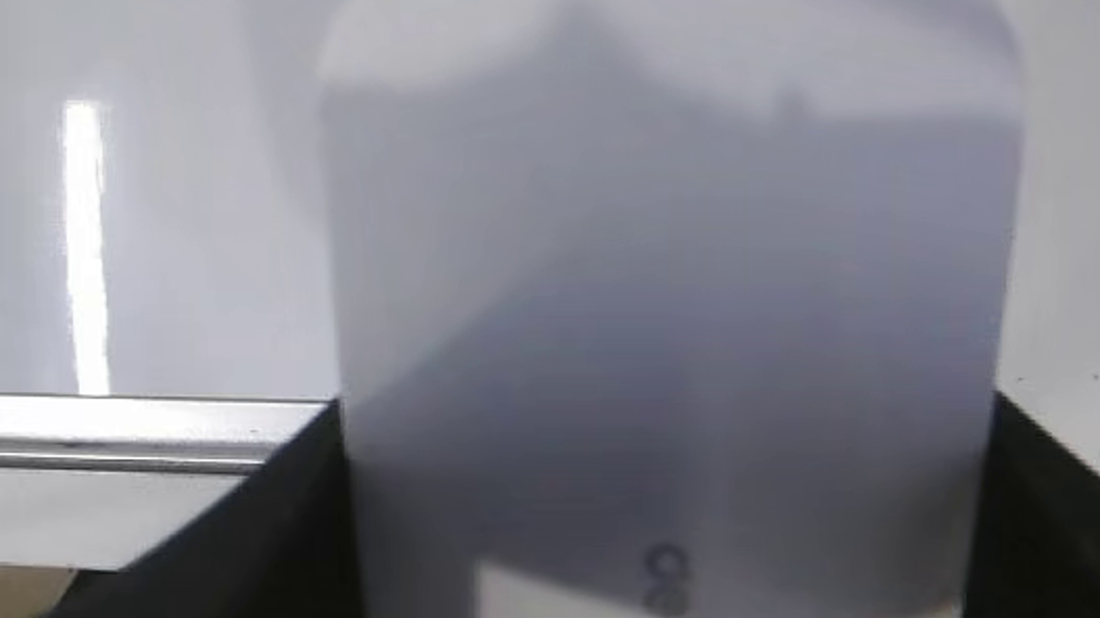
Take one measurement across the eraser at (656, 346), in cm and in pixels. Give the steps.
Real span: about 6.1 cm
Opposite edges: (341, 346), (994, 346)
Span in the image = 994 - 341 = 653 px
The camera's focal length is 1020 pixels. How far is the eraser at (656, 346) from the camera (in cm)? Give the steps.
Depth = focal length * real span / span in the image = 1020 * 6.1 / 653 = 9.5 cm
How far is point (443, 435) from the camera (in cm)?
9.8
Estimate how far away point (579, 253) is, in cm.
9.3
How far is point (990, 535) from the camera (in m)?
0.098
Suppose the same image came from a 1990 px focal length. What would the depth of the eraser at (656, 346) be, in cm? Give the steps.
Depth = focal length * real span / span in the image = 1990 * 6.1 / 653 = 18.6 cm
